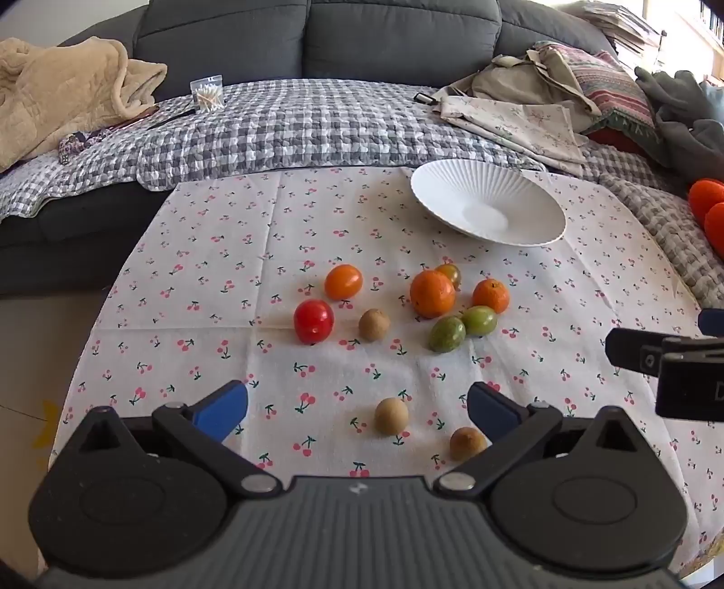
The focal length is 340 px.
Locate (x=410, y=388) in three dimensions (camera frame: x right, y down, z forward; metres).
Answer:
(0.043, 0.068, 0.267)

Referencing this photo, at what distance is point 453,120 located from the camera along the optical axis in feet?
1.752

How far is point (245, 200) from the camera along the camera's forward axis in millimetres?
452

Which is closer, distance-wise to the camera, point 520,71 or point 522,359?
point 522,359

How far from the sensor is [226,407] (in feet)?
0.381

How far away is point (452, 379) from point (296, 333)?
13.8 centimetres

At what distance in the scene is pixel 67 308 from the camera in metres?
0.706

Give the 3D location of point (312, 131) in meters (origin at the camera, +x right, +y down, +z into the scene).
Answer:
(-0.074, -0.288, 0.505)

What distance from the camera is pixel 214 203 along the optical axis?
447 mm

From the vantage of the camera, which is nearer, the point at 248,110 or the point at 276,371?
the point at 276,371

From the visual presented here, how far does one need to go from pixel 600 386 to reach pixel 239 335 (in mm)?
348

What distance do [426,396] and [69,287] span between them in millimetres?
935

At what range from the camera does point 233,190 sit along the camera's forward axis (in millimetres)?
469

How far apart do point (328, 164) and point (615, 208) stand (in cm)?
51.7

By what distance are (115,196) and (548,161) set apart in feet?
2.706

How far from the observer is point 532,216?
16.11 inches

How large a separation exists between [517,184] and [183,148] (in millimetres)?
557

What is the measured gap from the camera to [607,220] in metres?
0.444

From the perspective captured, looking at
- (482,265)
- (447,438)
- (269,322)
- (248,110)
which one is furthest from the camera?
(248,110)

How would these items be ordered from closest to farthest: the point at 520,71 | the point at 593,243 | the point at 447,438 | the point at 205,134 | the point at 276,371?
the point at 447,438 < the point at 276,371 < the point at 593,243 < the point at 205,134 < the point at 520,71

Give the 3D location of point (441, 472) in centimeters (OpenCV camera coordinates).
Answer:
(6.0, 12.0, 21.5)

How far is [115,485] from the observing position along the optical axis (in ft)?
0.159
